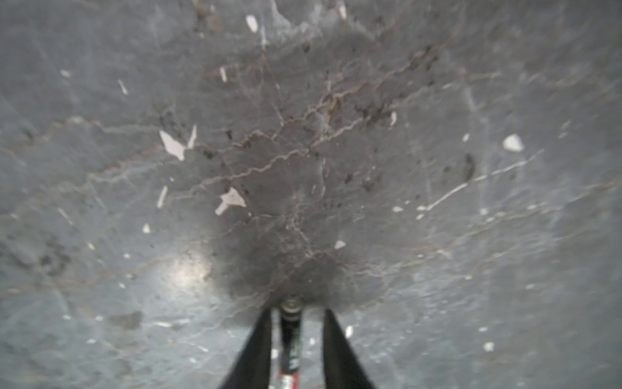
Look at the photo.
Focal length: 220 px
distance camera the point at [351, 240]
(in inches) No need to be exact. Answer: About 4 inches
does the point at [503, 59] sit further than 6 inches away from the lens
(Y/N) Answer: N
How far is the point at [78, 184] from where the picture was taken (inches)? No need to be exact. Answer: About 3 inches
What's the camera's distance to the point at [284, 259] (inches)? No need to be exact. Answer: About 3 inches
Tell me how far into the scene the point at [361, 38] sits, measured from the camera. (in inches) No need to be exact. Answer: About 3 inches
What's the z-distance of the point at [387, 135] from the camera (inches)? No need to be exact. Answer: About 3 inches
Is the point at [178, 42] less than 5 inches away from where the picture was taken? (Y/N) Answer: Y
